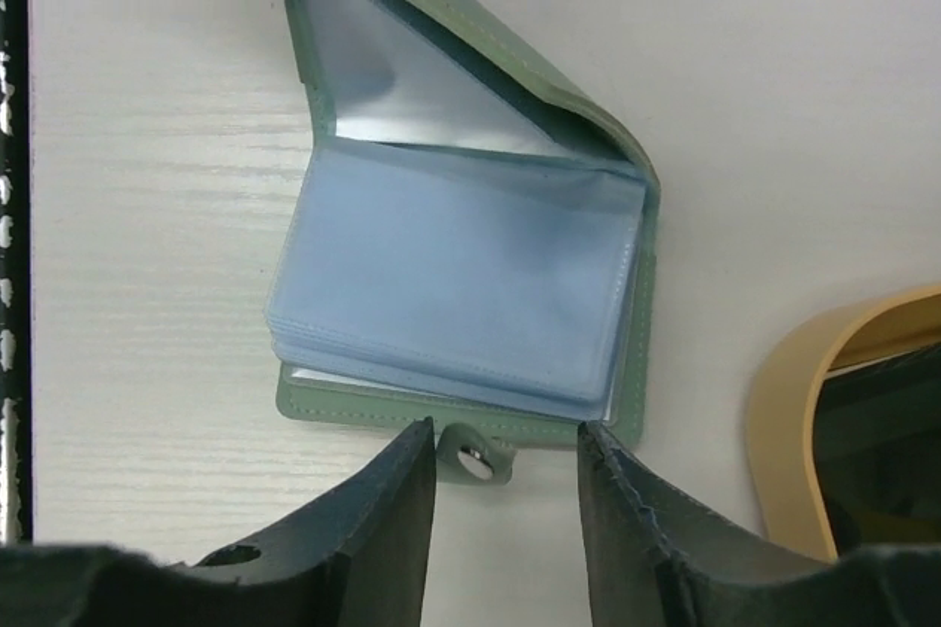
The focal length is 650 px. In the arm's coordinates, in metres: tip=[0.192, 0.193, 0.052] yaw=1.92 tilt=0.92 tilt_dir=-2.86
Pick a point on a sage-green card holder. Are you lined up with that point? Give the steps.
Sage-green card holder: at (460, 309)
Going straight down, the gripper lands at: (495, 422)
Error right in the picture: about -0.010 m
Error up in the picture: about 0.031 m
Picture right, in the arm's axes = (cos(yaw), sin(yaw)) = (cos(1.92), sin(1.92)) = (-0.342, 0.940)
Picture up, in the arm's axes = (-sin(yaw), cos(yaw)) = (-0.940, -0.342)
Move = error right * picture right + error up * picture up = -0.010 * (-0.342, 0.940) + 0.031 * (-0.940, -0.342) = (-0.026, -0.020) m
Target = tip + move = (0.192, 0.193) + (-0.026, -0.020) = (0.166, 0.173) m
Distance to move = sqrt((-0.026)^2 + (-0.020)^2) = 0.033 m
Lined up (within 0.02 m)? 0.033 >= 0.02, so no
